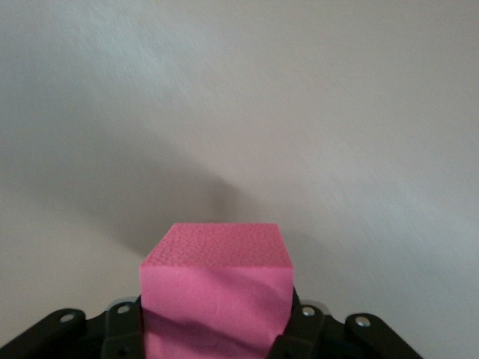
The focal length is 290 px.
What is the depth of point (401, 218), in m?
0.209
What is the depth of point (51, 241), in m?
0.221
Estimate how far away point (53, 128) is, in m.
0.208
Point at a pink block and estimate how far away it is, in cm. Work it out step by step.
Pixel: (217, 280)
Endpoints: (141, 291), (292, 291)
Size in the image = 292 - 141 = 151 px
Physical size ≈ 5.7 cm
Depth = focal length · physical size / size in the image = 290 · 5.7 / 151 = 10.9 cm
